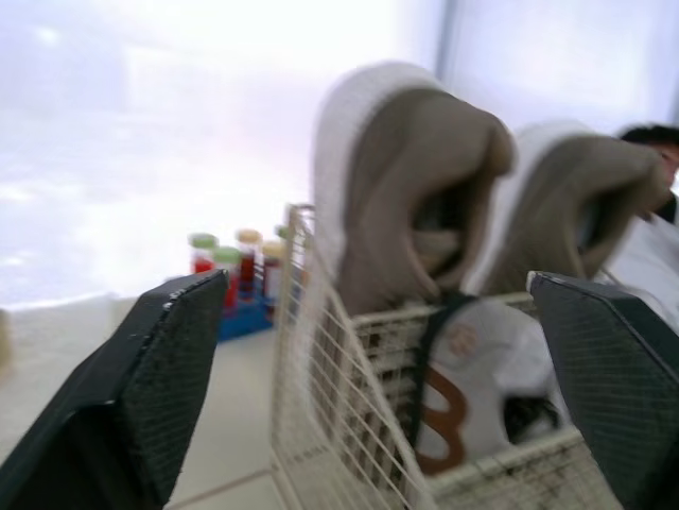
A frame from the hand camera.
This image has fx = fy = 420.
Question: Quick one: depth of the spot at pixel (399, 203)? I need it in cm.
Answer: From the lens, the spot at pixel (399, 203) is about 20.6 centimetres away.

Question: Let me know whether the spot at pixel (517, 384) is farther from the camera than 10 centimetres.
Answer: Yes

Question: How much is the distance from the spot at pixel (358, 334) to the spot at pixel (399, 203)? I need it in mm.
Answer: The vector from the spot at pixel (358, 334) to the spot at pixel (399, 203) has a length of 73 millimetres.

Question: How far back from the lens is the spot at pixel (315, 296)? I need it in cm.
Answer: The camera is separated from the spot at pixel (315, 296) by 25.0 centimetres.

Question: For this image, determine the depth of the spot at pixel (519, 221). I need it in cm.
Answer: From where the picture was taken, the spot at pixel (519, 221) is about 30.3 centimetres away.

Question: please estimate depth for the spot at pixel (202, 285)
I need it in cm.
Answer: The spot at pixel (202, 285) appears at a camera distance of 8.5 centimetres.

